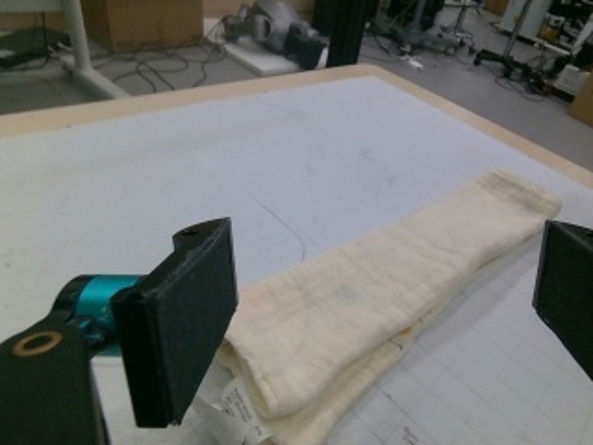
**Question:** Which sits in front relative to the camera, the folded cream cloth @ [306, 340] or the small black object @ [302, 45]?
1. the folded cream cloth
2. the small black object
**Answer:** 1. the folded cream cloth

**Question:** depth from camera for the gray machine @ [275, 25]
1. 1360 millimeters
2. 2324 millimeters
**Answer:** 2. 2324 millimeters

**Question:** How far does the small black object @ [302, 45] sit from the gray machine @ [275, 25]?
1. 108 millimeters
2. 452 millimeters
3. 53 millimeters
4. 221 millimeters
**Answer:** 4. 221 millimeters

